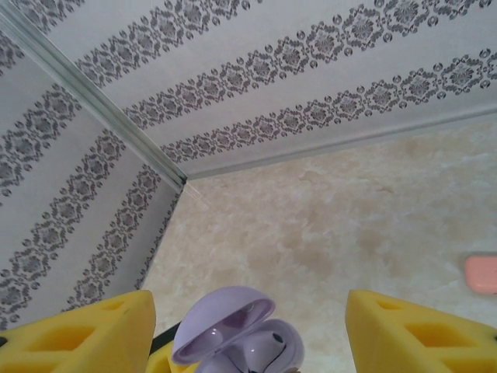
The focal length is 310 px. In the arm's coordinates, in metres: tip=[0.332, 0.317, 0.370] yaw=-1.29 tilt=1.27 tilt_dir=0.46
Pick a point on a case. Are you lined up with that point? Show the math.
Case: pixel (256, 350)
Where the gripper would land if lowered vertically: (303, 342)
Error right in the image ~ -0.015 m
Error up in the image ~ -0.003 m
Image right, in the arm's axes = (cos(yaw), sin(yaw)) = (cos(-1.29), sin(-1.29)) = (0.277, -0.961)
Image up, in the arm's axes = (-sin(yaw), cos(yaw)) = (0.961, 0.277)
Move = error right * image right + error up * image up = -0.015 * (0.277, -0.961) + (-0.003) * (0.961, 0.277) = (-0.007, 0.014) m
Goal = tip + move = (0.332, 0.317) + (-0.007, 0.014) = (0.325, 0.331) m
Distance to move = sqrt((-0.007)**2 + 0.014**2) = 0.016 m
Lined up (within 0.02 m)? 0.016 < 0.02, so yes
